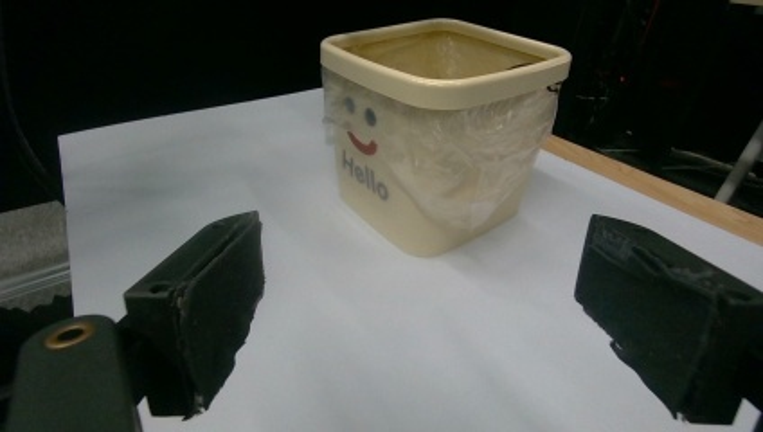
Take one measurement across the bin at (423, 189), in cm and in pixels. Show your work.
Physical span ≈ 18.3 cm
Edges: (324, 108), (533, 163)
Span in the image = √((533 - 324)² + (163 - 108)²) = 216 px
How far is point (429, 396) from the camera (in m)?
0.228
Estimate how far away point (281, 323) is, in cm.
27.0
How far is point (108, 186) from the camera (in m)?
0.410
